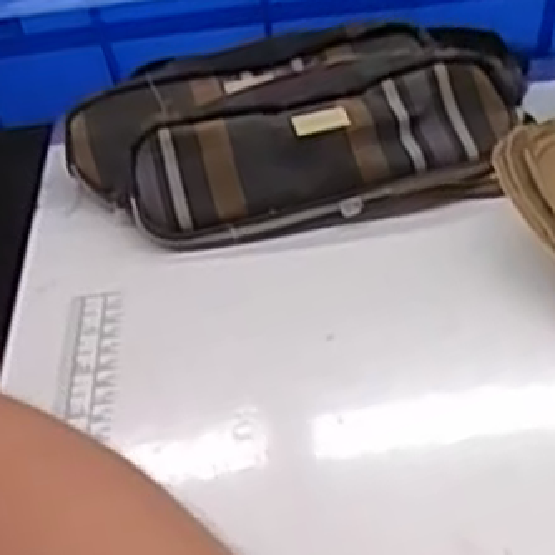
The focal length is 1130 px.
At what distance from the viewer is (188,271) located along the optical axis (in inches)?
19.83

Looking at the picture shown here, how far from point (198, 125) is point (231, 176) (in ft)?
0.10

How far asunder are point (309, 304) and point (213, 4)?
201 mm

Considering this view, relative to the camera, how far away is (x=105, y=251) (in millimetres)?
522

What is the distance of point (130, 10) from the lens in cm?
58.5

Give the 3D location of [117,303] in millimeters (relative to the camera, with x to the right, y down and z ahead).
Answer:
(-68, 11, 489)

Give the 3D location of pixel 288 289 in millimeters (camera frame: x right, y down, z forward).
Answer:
(5, 5, 477)

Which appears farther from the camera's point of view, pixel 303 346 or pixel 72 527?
pixel 303 346

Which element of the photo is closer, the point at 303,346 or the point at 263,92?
the point at 303,346

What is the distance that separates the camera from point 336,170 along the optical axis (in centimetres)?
51.2

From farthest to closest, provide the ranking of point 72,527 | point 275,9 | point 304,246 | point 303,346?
point 275,9 → point 304,246 → point 303,346 → point 72,527

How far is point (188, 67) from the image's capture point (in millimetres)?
569

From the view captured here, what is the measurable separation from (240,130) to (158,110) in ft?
0.13

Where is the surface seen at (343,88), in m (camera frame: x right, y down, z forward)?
(0.032, -0.090, 0.539)

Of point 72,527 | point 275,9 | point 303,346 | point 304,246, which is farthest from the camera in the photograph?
point 275,9

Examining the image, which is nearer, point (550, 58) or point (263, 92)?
point (263, 92)

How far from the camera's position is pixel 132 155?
0.53 meters

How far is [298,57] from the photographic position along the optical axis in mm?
562

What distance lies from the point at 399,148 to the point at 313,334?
0.373 ft

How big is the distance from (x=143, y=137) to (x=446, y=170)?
0.461 feet

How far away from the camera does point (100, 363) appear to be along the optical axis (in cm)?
46.4

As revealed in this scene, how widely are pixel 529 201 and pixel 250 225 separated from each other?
12.6 centimetres

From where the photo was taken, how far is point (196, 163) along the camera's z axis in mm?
509
